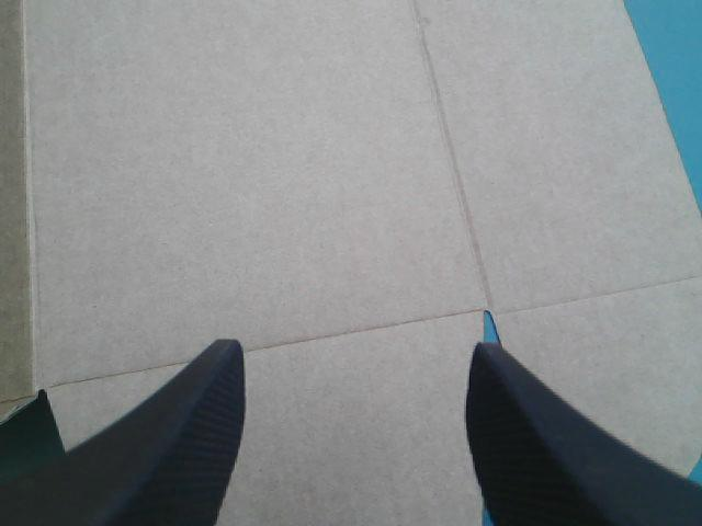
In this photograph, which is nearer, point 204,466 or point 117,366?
point 204,466

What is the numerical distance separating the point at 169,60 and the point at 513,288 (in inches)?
7.86

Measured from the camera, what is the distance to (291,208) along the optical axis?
249 millimetres

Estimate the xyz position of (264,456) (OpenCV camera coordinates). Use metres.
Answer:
(-0.034, 0.087, 0.217)

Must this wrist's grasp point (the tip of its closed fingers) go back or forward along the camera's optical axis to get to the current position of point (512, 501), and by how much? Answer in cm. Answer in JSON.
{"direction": "back", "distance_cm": 2.8}

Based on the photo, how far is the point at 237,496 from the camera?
0.212 metres

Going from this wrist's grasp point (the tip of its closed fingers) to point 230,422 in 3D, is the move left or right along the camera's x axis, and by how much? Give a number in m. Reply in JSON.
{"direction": "left", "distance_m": 0.025}

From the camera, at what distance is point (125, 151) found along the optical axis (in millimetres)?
252

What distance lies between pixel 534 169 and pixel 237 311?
0.149 meters

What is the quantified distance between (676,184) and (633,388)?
94mm

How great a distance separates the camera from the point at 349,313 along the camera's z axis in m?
0.235

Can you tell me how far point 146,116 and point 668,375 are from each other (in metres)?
0.257

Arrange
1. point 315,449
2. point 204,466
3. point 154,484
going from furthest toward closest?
point 315,449 > point 204,466 > point 154,484

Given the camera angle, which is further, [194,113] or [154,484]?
[194,113]

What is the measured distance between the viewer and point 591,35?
26.9 centimetres

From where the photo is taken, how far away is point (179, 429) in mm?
82

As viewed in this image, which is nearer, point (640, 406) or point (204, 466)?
point (204, 466)

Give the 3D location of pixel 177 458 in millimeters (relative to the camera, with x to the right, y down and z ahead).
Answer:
(-25, 33, 80)

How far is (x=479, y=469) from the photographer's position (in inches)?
4.42

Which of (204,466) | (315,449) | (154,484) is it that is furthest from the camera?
(315,449)

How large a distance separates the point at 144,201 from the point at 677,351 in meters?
0.238

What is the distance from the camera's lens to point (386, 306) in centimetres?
23.6

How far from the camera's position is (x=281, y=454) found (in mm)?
218

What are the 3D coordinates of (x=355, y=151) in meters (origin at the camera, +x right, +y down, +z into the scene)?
(0.003, -0.041, 0.259)

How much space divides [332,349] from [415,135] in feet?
0.355

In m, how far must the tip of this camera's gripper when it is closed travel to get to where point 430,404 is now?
0.111

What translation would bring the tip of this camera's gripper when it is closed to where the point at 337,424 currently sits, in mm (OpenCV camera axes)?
(-6, 44, 98)
